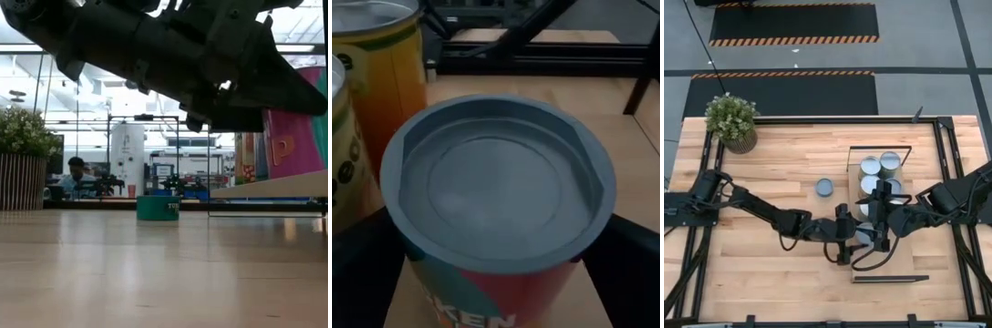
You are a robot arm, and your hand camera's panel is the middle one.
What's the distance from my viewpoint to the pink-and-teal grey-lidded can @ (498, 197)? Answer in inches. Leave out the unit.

3.4

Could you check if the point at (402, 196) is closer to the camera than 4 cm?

No.

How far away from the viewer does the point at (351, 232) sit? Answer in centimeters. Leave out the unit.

7.3

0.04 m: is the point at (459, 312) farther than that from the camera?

Yes.

